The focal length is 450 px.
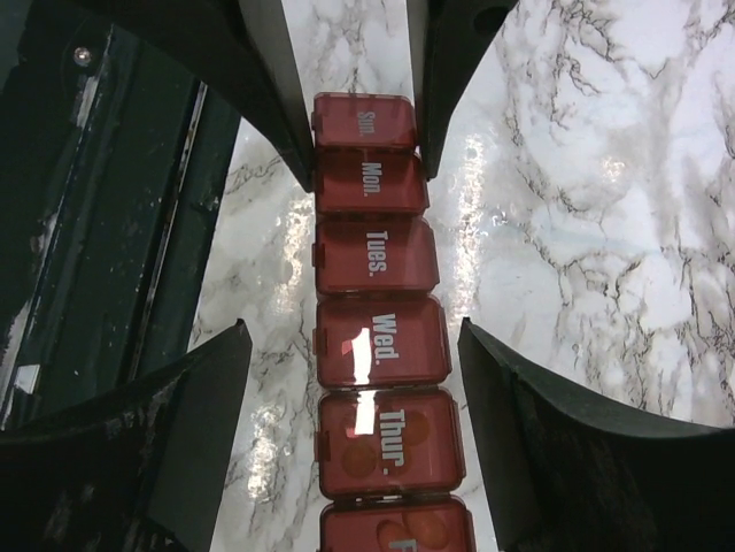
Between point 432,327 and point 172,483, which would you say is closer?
point 172,483

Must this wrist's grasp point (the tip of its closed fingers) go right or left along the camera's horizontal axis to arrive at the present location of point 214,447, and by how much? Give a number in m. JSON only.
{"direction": "left", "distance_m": 0.035}

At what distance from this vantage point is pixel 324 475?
0.113m

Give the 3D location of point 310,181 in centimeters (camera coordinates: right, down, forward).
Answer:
(-2.2, -3.5, 16.3)

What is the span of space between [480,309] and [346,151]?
0.130 metres

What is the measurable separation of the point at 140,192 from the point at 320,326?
20.4 centimetres

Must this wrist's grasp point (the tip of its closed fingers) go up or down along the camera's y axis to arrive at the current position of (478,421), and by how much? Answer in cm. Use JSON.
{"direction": "down", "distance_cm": 2.1}

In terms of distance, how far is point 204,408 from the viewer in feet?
0.363

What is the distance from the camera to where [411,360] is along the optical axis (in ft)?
0.422

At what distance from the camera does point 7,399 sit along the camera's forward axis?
25.3 centimetres

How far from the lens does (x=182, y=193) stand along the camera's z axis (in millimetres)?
279

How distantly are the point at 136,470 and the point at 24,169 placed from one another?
285 mm

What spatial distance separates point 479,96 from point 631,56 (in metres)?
0.098

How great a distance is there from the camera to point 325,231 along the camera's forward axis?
0.146 m

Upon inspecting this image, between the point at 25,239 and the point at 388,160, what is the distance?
0.790 ft

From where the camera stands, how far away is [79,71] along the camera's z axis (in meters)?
0.291

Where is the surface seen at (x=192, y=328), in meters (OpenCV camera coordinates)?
(-0.102, 0.029, 0.258)

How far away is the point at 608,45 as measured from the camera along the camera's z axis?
279mm

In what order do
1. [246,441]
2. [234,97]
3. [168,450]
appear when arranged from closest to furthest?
[168,450], [234,97], [246,441]

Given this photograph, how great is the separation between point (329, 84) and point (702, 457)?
28.3 cm

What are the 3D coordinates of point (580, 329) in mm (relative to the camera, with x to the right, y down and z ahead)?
(115, 28, 246)

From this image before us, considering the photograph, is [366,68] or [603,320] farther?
[366,68]

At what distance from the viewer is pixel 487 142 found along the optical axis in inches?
10.66

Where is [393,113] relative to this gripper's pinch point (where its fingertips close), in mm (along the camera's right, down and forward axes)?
(15, -83, 24)

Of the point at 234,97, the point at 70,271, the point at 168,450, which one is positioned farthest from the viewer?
the point at 70,271

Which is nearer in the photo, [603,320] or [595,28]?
[603,320]

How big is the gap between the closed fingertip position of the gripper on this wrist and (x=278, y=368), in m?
0.115
